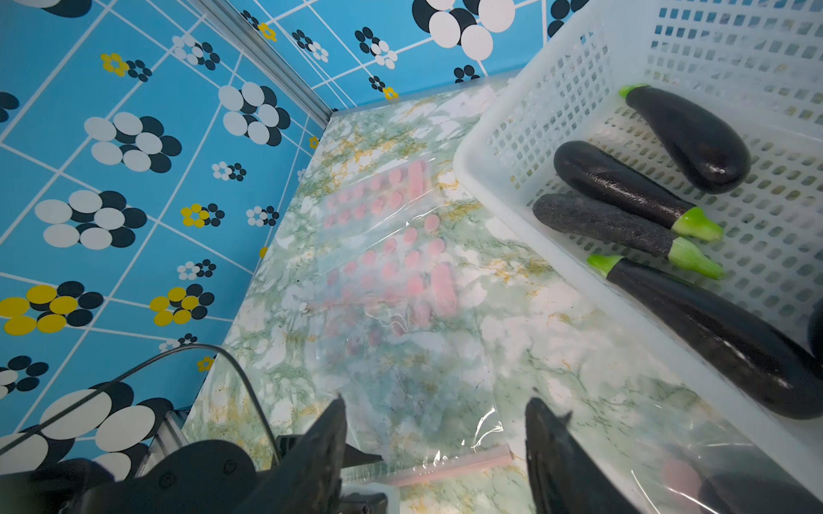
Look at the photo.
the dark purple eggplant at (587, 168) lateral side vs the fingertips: right
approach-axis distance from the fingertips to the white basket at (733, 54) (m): 0.25
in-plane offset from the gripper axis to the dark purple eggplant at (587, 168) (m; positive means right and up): 0.16, 0.03
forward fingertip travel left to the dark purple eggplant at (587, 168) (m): 0.24
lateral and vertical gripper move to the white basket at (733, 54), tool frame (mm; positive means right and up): 276, 122
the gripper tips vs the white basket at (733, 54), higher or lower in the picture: lower
